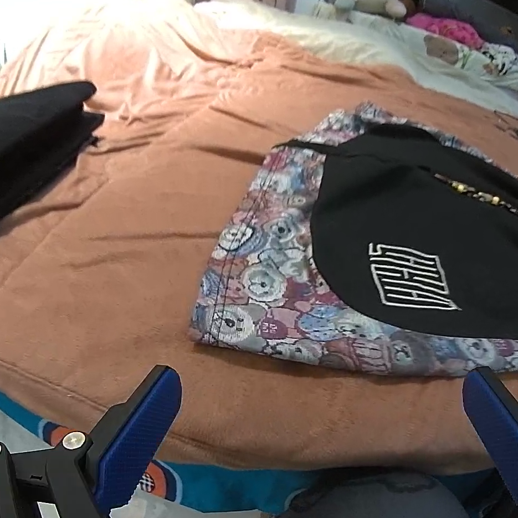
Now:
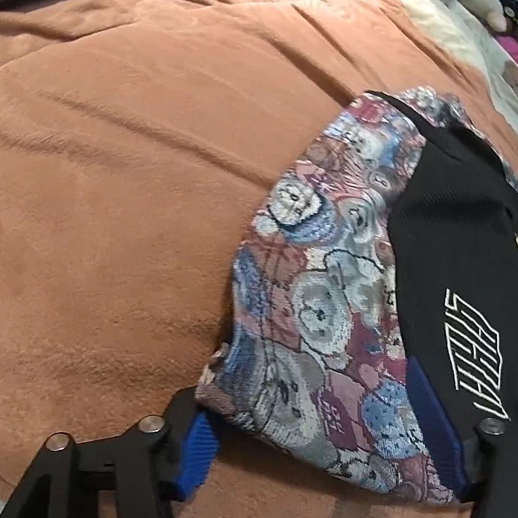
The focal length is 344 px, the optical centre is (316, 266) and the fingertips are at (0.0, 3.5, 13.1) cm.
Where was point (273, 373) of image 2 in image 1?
[219, 315]
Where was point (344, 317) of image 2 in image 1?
[281, 281]
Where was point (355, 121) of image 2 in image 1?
[268, 172]
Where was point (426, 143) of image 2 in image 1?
[326, 158]
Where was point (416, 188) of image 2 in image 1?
[326, 191]
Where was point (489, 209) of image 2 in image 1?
[401, 175]
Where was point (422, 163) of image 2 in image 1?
[326, 173]
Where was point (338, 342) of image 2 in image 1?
[277, 294]
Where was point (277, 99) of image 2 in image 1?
[216, 184]
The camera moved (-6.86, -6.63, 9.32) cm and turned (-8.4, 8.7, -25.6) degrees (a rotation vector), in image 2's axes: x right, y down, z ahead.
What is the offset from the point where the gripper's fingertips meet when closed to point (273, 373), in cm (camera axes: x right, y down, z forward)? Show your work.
In image 1: (219, 315)
Lens distortion: small
With the camera's turn undone = (219, 315) rotated by (8.4, -8.7, 25.6) degrees = (160, 206)
Parallax in y = 206 - 373 = -167 px
Pixels from centre = 206 - 266 = -60 px
Depth = (focal length · move down - pixels from centre · move ahead) / parallax = (344 · (-6.63) - (-60) · 9.32) / (-167) = (-2280.72 - (-559.2)) / (-167) = -1721.52 / (-167) = 10.3 cm
Right of the camera = (x - centre x) · depth / focal length = (273 - 316) · 10.3 / 344 = -1.3 cm
Down from the camera = (y - centre y) · depth / focal length = (373 - 266) · 10.3 / 344 = 3.2 cm
From the fingertips = (right, down, depth) - fingertips = (-1.3, 3.2, 10.3) - (0.0, 3.5, 13.1) = (-1.3, -0.3, -2.8) cm
Is that point where the fingertips would close? maybe
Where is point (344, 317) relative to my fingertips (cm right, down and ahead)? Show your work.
In image 1: (281, 281)
Lens distortion: small
With the camera's turn undone = (281, 281) rotated by (8.4, -8.7, 25.6) degrees = (236, 203)
Parallax in y = 203 - 317 = -114 px
Pixels from centre = 203 - 266 = -63 px
Depth = (focal length · move down - pixels from centre · move ahead) / parallax = (344 · (-6.63) - (-63) · 9.32) / (-114) = (-2280.72 - (-587.16)) / (-114) = -1693.56 / (-114) = 14.9 cm
Right of the camera = (x - centre x) · depth / focal length = (344 - 316) · 14.9 / 344 = 1.2 cm
Down from the camera = (y - centre y) · depth / focal length = (317 - 266) · 14.9 / 344 = 2.2 cm
From the fingertips = (right, down, depth) - fingertips = (1.2, 2.2, 14.9) - (0.0, 3.5, 13.1) = (1.2, -1.3, 1.8) cm
Is that point where the fingertips would close? no
